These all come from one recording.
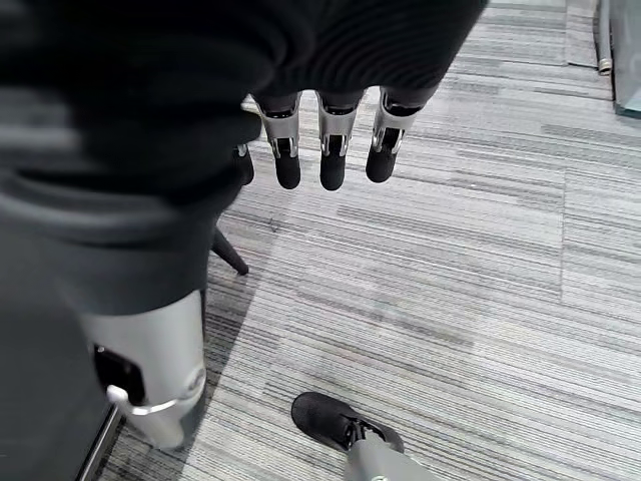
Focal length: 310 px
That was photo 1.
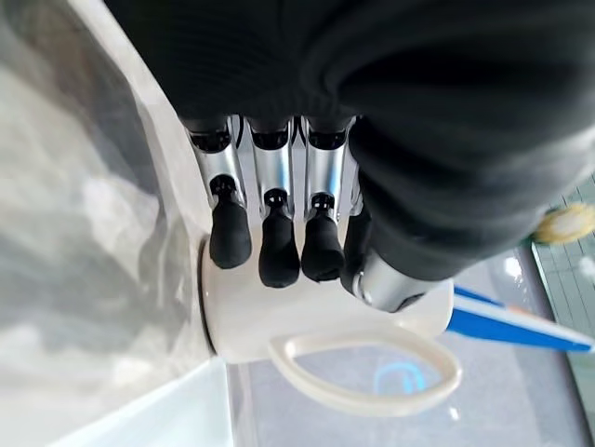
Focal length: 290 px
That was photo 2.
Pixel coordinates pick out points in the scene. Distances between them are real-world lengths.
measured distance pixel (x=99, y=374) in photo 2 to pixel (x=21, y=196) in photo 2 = 0.06m
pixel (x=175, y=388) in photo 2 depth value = 0.16m
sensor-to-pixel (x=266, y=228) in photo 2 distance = 0.14m
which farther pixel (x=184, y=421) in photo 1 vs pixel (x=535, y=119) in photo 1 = pixel (x=535, y=119) in photo 1
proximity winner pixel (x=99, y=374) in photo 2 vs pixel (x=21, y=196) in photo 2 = pixel (x=21, y=196) in photo 2
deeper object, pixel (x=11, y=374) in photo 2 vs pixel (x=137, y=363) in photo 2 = pixel (x=137, y=363) in photo 2
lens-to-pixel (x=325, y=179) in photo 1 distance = 0.20m
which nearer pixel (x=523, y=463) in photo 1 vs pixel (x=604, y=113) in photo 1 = pixel (x=523, y=463) in photo 1
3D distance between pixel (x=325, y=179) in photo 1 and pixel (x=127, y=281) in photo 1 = 0.15m
